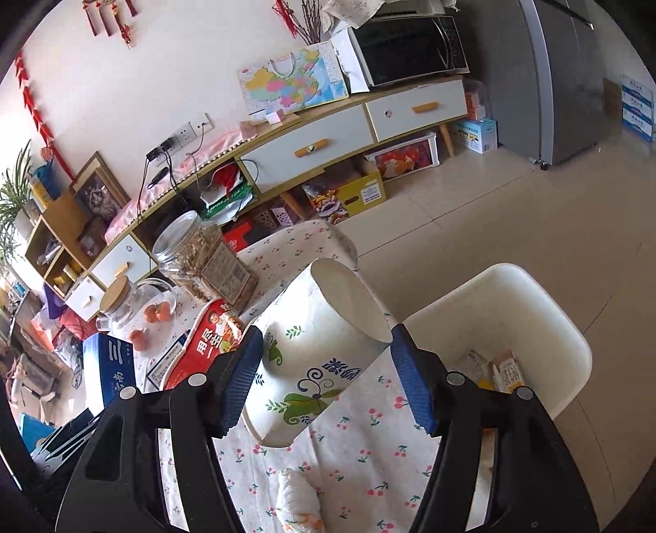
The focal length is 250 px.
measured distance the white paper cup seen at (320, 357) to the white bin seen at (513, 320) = 39.4 centimetres.
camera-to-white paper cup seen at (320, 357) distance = 9.3 centimetres.
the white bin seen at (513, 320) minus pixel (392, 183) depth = -68.8 centimetres.
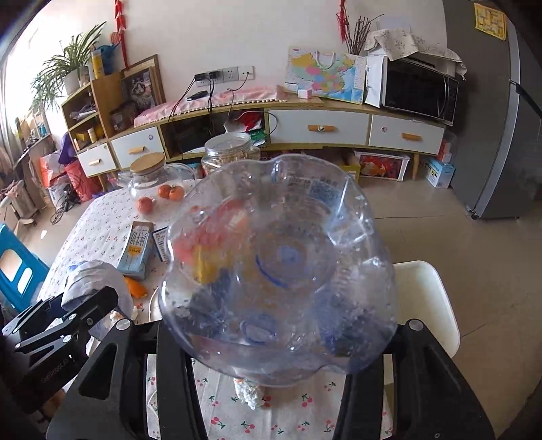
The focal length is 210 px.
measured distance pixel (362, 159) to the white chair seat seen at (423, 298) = 84.0 centimetres.
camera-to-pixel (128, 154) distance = 95.7 centimetres.
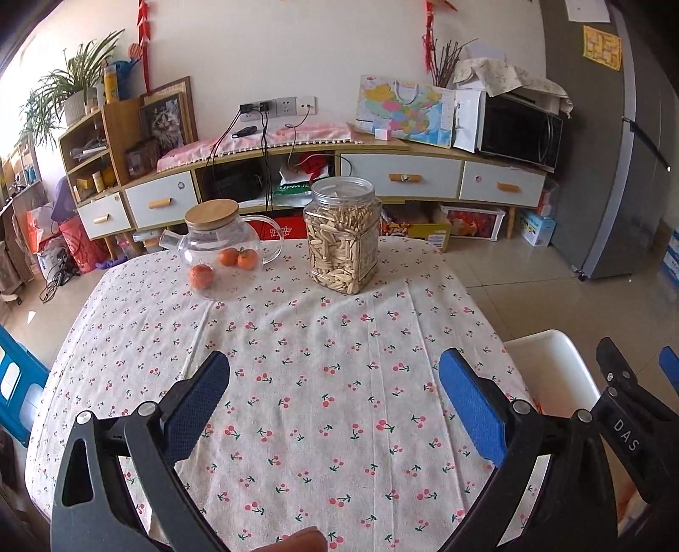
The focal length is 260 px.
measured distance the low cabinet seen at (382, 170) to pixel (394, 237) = 49.3 centimetres.
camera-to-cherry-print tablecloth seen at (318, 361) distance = 29.8 centimetres.
